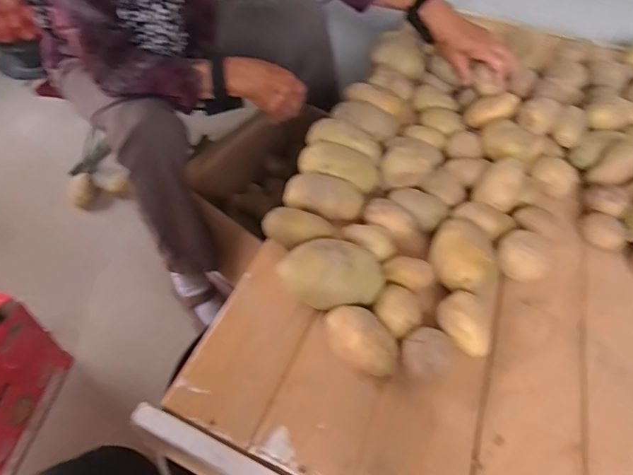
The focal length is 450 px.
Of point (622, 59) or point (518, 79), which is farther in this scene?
point (622, 59)

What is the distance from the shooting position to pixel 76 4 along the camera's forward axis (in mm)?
634

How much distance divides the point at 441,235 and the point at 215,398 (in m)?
0.331

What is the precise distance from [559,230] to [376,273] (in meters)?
0.298

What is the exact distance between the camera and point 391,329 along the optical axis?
505mm

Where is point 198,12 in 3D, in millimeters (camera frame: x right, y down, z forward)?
(-230, -439, 870)

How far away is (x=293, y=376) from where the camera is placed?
48.0 cm

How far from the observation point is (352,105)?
74.3 centimetres

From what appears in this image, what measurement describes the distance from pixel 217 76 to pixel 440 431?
22.89 inches

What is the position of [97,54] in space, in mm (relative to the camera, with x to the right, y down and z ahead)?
(-343, -285, 683)

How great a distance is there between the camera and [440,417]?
475 millimetres

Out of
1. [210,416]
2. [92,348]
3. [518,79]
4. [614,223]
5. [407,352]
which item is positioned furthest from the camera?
[92,348]

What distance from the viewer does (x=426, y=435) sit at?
461 millimetres

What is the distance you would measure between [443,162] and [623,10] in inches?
25.48

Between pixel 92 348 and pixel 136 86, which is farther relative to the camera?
pixel 92 348

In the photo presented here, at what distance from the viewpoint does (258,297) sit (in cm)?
52.4

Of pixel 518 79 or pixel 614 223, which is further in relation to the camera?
pixel 518 79

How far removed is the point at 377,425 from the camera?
18.16 inches

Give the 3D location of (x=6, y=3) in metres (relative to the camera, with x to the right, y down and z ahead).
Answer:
(-0.915, -0.691, 1.270)

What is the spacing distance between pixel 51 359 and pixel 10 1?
111.2 centimetres

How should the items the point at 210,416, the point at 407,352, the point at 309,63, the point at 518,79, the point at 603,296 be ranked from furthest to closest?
the point at 309,63 > the point at 518,79 > the point at 603,296 > the point at 407,352 > the point at 210,416

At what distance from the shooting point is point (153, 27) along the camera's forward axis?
2.315ft

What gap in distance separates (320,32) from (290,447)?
2.741 ft
